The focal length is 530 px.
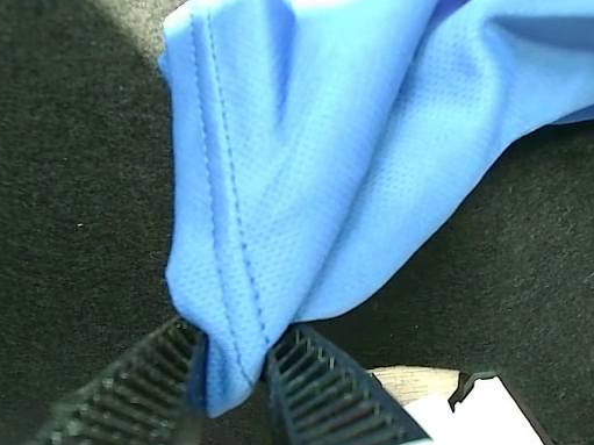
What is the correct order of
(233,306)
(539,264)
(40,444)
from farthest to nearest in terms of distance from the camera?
(539,264)
(233,306)
(40,444)

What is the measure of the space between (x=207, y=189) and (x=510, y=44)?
0.320 ft

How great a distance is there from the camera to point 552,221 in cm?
22.3

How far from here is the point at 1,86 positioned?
16.7cm

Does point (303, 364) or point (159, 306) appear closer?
point (303, 364)

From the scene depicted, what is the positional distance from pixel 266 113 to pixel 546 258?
6.41 inches

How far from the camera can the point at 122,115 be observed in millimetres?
171

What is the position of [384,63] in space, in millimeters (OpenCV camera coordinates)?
(21, -38, 128)

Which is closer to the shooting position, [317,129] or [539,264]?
[317,129]

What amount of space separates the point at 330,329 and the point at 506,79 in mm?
132

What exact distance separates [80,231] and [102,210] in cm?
1.2

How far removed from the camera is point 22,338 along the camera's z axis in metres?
0.209

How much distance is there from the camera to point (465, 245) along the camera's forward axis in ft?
0.735

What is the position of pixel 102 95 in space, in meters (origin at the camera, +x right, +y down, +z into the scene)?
(-0.062, -0.041, 0.168)

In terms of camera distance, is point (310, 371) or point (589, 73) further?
point (589, 73)

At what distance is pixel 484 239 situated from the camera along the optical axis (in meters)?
0.223

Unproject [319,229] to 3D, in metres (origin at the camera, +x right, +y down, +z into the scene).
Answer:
(0.005, 0.002, 0.120)

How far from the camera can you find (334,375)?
0.336ft

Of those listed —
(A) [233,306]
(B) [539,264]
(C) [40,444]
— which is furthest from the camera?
(B) [539,264]

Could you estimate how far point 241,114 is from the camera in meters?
0.121

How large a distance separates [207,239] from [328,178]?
0.031m

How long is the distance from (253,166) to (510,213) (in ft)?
0.458

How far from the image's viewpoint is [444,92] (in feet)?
0.480
